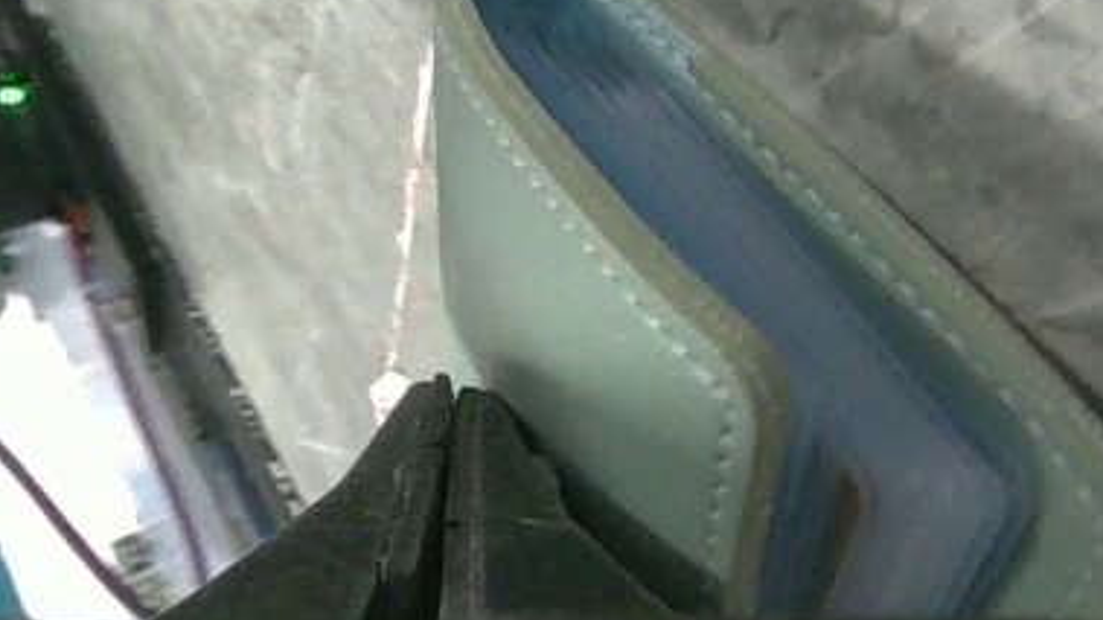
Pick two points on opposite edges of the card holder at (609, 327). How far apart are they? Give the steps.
Physical span ≈ 3.9 cm
Edge pixels: (585, 498), (878, 193)
Apparent span = √((878 - 585)² + (498 - 193)²) = 423 px
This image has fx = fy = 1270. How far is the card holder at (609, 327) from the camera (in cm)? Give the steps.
Distance from the camera = focal length · physical span / apparent span = 1270 · 3.9 / 423 = 11.7 cm
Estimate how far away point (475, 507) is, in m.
0.101
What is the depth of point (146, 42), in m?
0.327
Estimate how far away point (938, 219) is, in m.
0.100
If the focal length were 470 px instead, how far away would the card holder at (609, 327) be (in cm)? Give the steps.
Distance from the camera = focal length · physical span / apparent span = 470 · 3.9 / 423 = 4.3 cm
